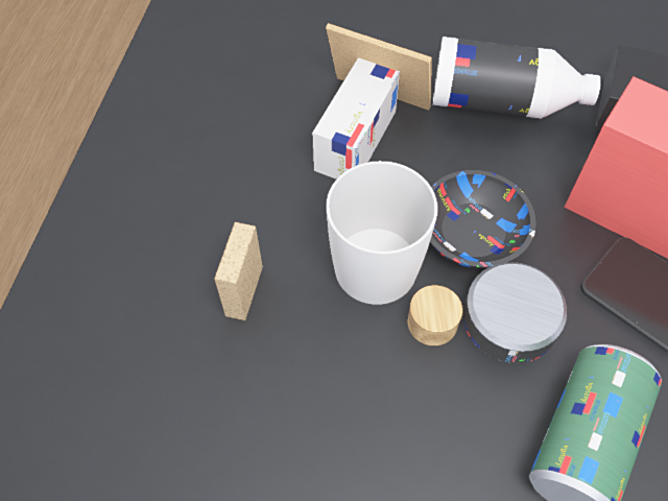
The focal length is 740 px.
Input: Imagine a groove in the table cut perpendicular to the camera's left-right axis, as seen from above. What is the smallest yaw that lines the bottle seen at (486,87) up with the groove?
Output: Roughly 80 degrees
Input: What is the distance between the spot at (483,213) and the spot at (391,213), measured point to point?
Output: Roughly 9.9 cm
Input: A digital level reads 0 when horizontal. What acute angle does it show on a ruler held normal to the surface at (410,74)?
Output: Roughly 16 degrees
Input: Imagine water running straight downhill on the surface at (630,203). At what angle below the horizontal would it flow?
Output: Roughly 90 degrees
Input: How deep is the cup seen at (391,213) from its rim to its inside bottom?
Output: Roughly 9.5 cm
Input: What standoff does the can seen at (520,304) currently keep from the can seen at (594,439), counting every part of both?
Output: Roughly 2.2 cm
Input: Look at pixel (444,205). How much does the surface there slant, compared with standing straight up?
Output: Roughly 49 degrees
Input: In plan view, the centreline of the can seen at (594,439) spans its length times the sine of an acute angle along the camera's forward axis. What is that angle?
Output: Roughly 61 degrees
